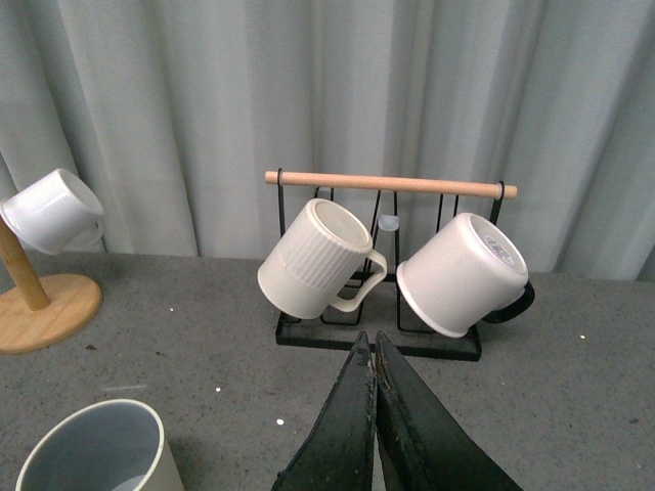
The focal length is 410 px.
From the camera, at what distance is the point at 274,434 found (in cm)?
36.5

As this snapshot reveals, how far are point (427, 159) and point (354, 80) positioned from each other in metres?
0.147

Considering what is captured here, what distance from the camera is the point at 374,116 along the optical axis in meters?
0.479

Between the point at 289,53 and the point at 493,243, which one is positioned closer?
the point at 493,243

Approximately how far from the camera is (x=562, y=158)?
50.3 cm

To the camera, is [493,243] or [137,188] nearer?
[493,243]

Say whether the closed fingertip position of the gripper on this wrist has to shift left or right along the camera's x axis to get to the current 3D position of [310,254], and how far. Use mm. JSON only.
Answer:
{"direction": "left", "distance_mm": 24}

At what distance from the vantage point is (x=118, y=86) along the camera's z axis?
456 millimetres

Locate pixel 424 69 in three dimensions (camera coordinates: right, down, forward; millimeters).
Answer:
(115, -217, 484)

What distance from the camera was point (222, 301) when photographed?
52.1cm

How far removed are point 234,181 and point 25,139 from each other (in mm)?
258

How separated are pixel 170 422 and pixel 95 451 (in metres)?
0.094

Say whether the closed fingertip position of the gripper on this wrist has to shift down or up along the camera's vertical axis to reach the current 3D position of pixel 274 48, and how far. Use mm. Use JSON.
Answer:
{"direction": "up", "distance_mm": 243}

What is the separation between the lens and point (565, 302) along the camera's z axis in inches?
20.75

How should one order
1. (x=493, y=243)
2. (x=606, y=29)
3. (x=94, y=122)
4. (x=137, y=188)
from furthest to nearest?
1. (x=137, y=188)
2. (x=94, y=122)
3. (x=606, y=29)
4. (x=493, y=243)

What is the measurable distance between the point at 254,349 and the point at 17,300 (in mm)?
311

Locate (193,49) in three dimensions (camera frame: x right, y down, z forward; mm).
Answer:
(-151, -226, 455)

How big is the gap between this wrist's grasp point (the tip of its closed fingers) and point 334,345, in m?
0.359

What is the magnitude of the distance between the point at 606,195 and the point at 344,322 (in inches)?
15.85

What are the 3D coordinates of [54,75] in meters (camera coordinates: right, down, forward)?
(-0.332, -0.213, 0.490)

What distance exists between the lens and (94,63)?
44.0 centimetres

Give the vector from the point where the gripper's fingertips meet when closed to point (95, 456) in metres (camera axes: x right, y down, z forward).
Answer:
(-0.172, 0.123, 0.184)

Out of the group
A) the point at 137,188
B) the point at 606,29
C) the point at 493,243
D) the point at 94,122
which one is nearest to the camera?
the point at 493,243

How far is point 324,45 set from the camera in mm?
460

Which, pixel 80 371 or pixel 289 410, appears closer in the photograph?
pixel 289 410

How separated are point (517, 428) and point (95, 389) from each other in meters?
0.409

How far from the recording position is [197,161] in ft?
1.749
